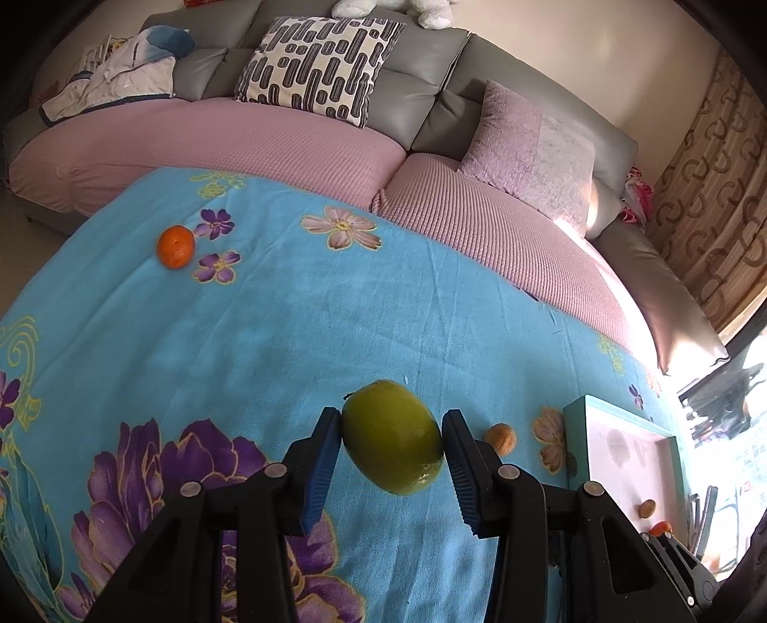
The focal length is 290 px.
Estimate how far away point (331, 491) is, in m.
0.153
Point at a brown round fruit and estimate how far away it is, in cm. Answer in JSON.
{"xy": [499, 435], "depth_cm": 19.9}
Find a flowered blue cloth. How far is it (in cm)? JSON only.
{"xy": [142, 377], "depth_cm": 14.0}
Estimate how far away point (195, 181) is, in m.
0.261
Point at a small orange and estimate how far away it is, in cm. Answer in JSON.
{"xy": [177, 241], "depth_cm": 18.4}
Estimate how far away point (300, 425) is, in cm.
17.0
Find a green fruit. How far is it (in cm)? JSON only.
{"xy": [392, 438], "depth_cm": 10.3}
